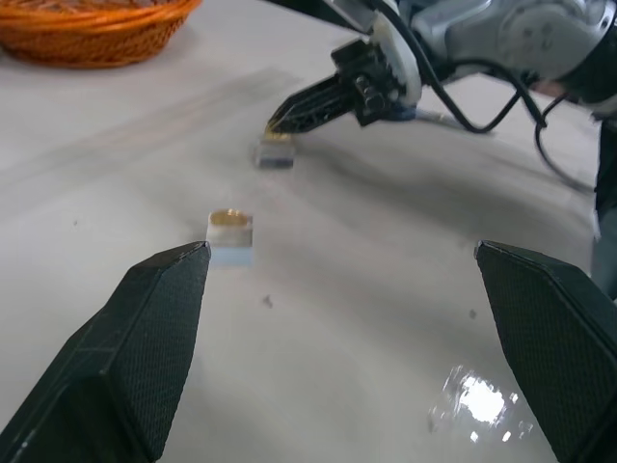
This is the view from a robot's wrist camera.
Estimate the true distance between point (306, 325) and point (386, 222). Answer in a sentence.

I'd say 114 millimeters.

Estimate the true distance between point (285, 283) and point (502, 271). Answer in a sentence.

I'd say 162 millimeters.

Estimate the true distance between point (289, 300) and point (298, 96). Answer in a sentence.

I'd say 169 millimeters.

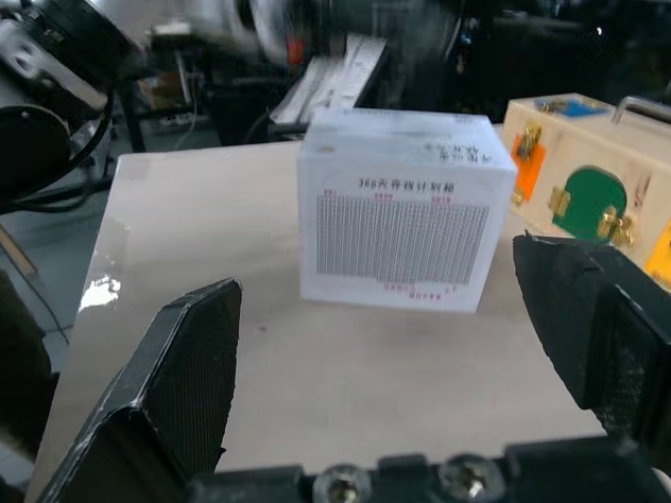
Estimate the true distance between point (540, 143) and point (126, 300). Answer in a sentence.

I'd say 458 millimeters.

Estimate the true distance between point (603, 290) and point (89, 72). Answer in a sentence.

I'd say 315 millimeters.

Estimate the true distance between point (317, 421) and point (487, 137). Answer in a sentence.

I'd say 269 millimeters.

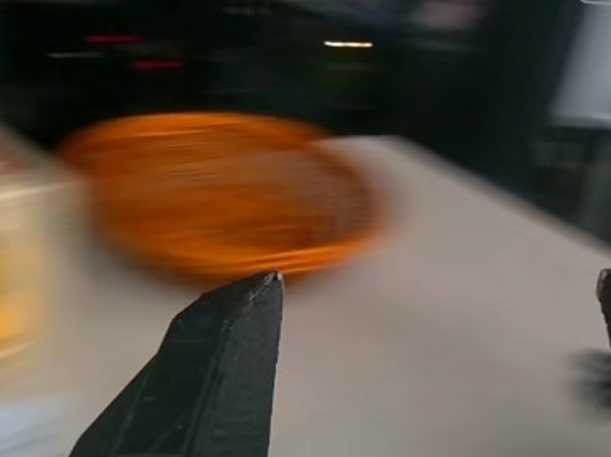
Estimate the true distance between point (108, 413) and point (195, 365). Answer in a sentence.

I'd say 10 millimeters.

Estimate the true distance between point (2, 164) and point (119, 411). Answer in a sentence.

I'd say 389 millimeters.

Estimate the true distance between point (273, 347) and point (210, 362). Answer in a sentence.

I'd say 25 millimeters.

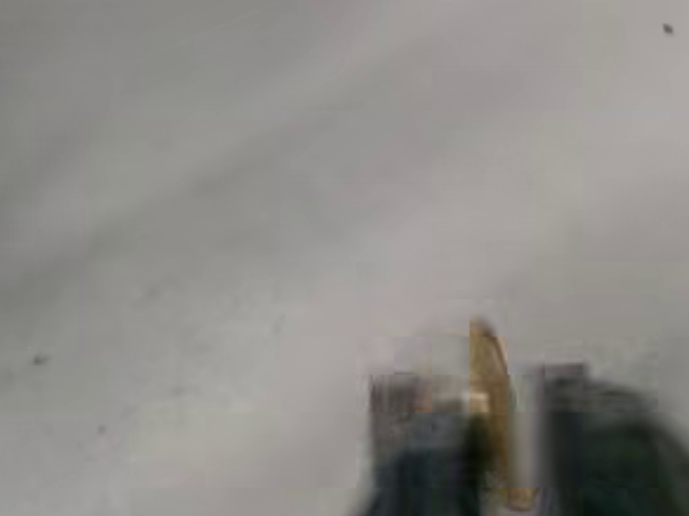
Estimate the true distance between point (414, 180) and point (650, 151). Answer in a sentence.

I'd say 43 millimeters.

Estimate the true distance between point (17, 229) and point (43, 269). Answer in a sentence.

I'd say 12 millimeters.

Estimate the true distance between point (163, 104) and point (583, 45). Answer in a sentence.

I'd say 84 millimeters.

